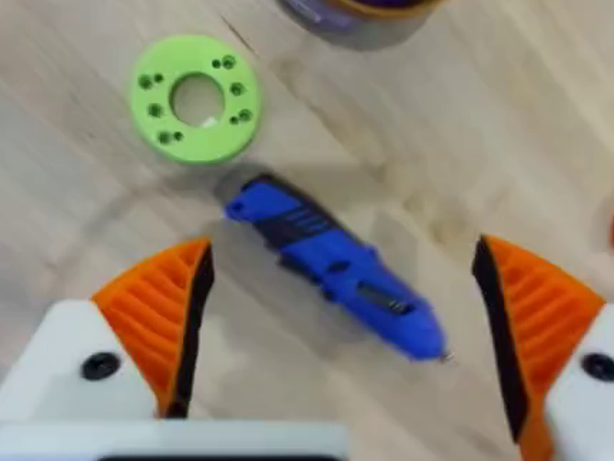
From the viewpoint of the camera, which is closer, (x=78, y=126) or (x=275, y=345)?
(x=78, y=126)

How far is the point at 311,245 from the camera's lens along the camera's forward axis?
0.378 m

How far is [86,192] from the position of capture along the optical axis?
378mm

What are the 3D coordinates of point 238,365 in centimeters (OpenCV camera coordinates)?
(-5.3, 10.6, 41.6)

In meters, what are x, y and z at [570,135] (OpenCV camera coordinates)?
(0.239, -0.086, 0.461)

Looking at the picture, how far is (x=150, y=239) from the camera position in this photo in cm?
39.1

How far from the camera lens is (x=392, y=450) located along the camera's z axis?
1.486 feet

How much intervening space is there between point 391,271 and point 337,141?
4.60 inches

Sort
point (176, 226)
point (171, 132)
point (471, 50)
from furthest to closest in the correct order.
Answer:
1. point (471, 50)
2. point (176, 226)
3. point (171, 132)

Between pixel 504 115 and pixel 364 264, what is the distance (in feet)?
0.616

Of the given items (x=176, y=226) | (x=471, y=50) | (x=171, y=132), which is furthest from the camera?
(x=471, y=50)

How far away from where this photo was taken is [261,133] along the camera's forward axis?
39.9 centimetres

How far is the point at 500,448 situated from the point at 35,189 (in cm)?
44.4

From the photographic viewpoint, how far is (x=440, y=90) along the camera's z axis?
1.404 feet

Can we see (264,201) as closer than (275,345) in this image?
Yes

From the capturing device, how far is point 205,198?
1.298ft

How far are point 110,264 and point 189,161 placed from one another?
0.094m

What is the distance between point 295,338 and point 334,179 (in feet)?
0.431

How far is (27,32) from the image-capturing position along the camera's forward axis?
14.08 inches

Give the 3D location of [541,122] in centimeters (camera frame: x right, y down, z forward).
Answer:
(20.8, -9.6, 45.3)

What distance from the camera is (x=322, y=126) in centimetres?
40.9

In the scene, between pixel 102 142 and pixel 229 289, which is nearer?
pixel 102 142

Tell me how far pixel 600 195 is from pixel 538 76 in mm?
128
